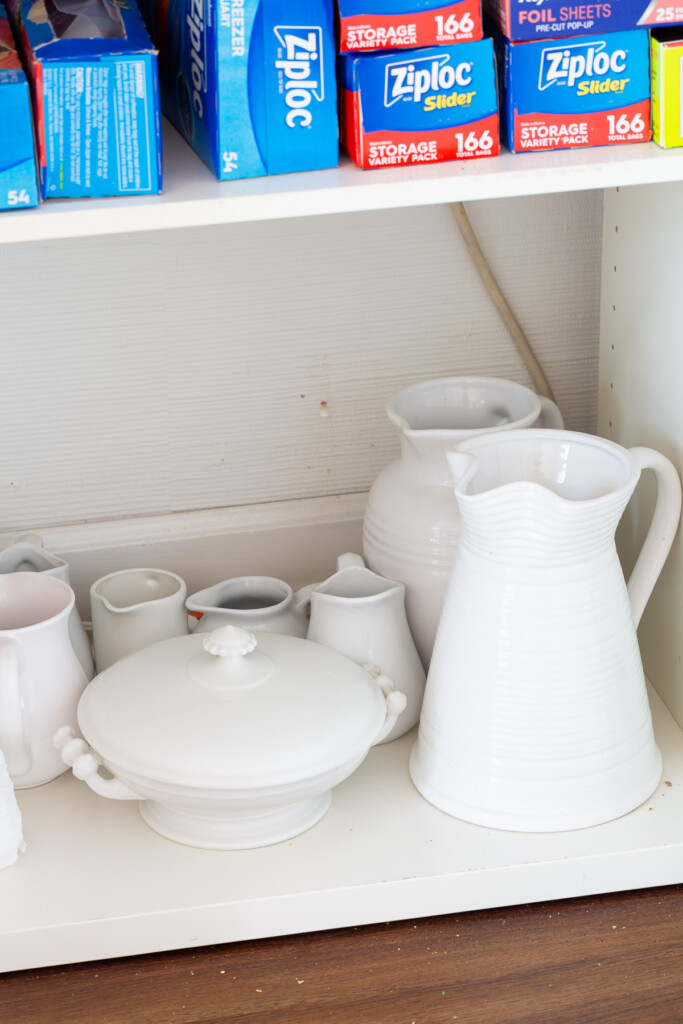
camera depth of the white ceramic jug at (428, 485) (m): 1.490
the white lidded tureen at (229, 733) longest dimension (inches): 9.9
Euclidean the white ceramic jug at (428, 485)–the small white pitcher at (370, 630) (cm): 13.2
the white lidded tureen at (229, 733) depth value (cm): 132.1
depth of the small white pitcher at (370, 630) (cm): 145.4
